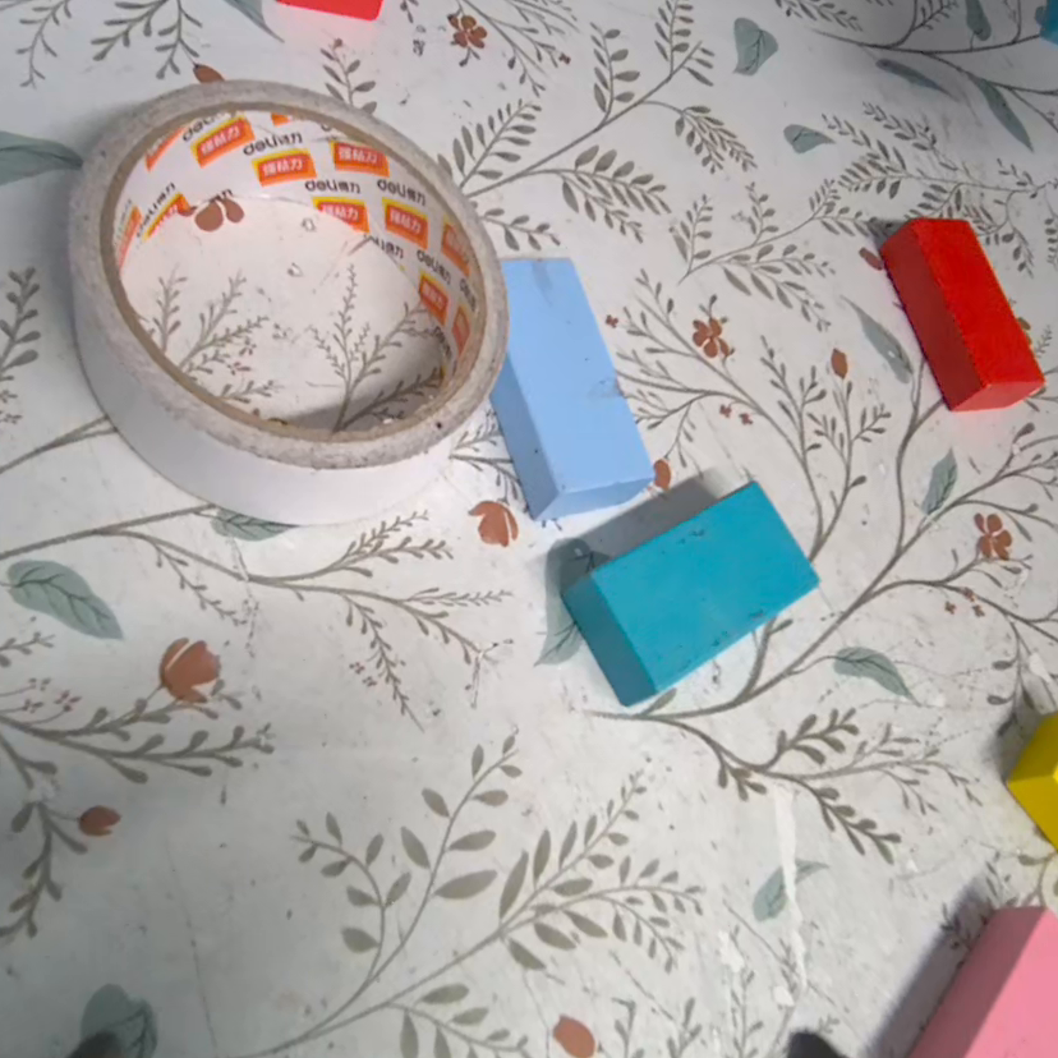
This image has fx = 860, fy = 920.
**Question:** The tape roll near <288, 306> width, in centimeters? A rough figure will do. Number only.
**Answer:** 9

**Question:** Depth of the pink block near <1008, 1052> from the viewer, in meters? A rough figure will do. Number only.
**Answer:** 0.19

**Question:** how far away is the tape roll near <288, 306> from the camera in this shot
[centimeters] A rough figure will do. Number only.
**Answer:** 21

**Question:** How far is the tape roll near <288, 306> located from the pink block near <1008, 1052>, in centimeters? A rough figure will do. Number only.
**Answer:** 23

